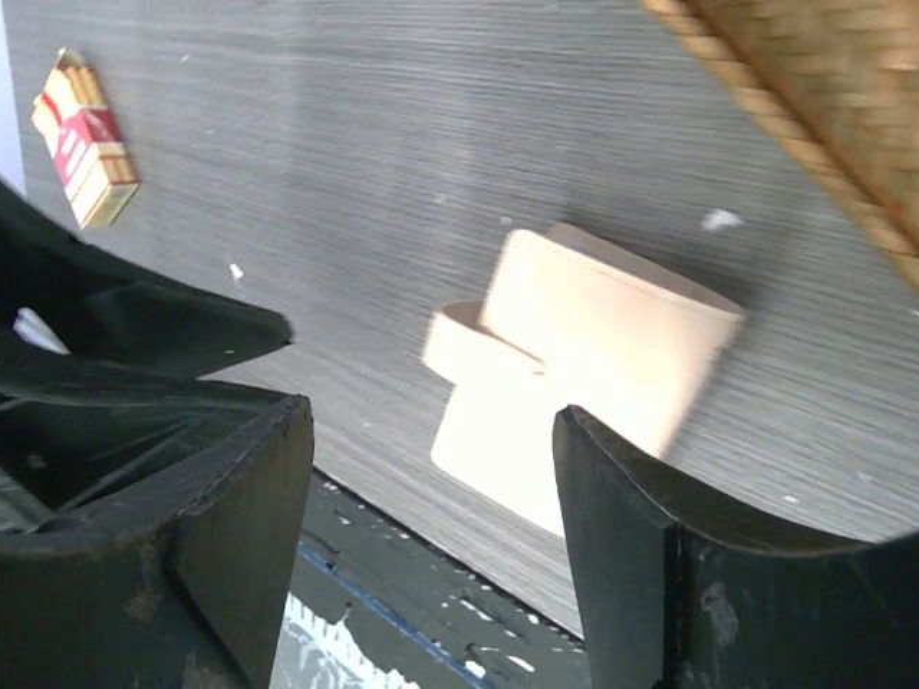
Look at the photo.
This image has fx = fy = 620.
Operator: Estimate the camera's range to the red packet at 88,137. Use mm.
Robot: 415
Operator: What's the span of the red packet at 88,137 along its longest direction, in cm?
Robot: 10.6
